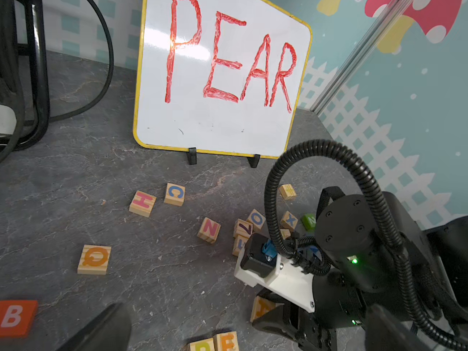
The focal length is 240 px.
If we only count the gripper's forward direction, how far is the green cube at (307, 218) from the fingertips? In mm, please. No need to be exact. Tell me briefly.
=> Close to 369 mm.
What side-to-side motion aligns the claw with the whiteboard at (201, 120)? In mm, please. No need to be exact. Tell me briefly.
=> For the whiteboard at (201, 120): 79 mm left.
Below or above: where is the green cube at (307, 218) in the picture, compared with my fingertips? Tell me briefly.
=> In the picture, the green cube at (307, 218) is above the fingertips.
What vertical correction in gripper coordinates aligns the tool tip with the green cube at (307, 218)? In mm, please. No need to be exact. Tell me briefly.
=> It's 215 mm down.
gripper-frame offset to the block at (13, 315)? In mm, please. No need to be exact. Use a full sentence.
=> Move the gripper 222 mm left, 125 mm down and 92 mm forward.
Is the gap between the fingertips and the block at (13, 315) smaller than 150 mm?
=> nope
